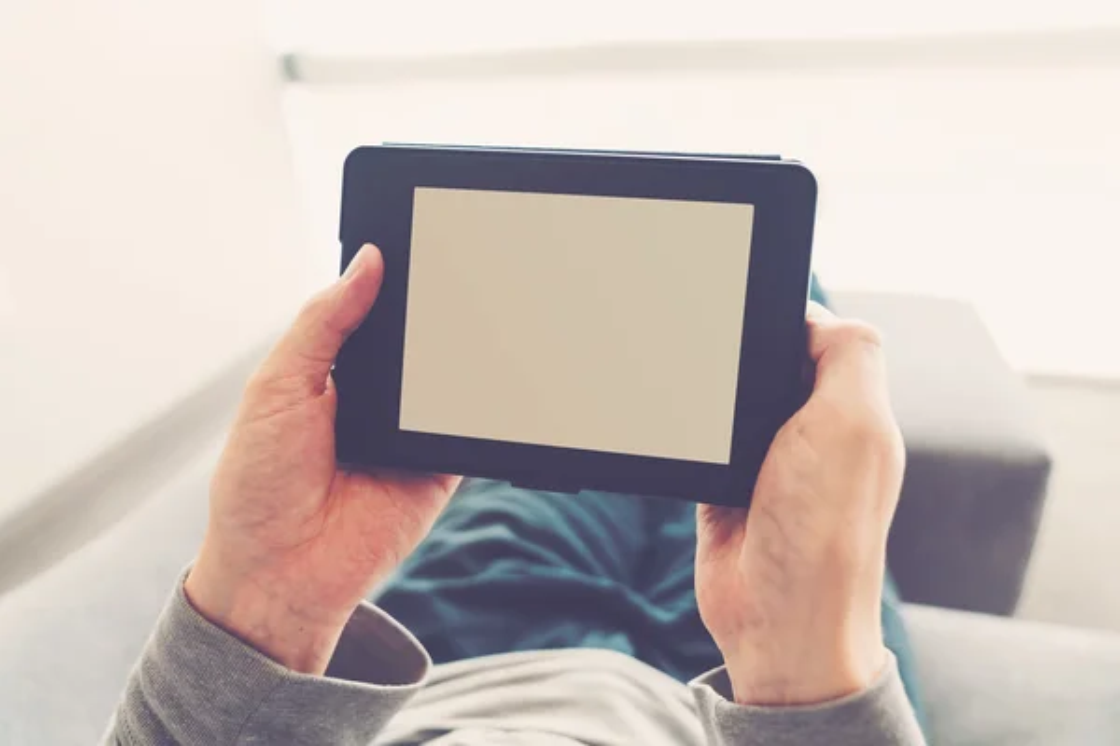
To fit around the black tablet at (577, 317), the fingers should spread 157 millimeters.
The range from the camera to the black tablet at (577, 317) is 503 millimeters.
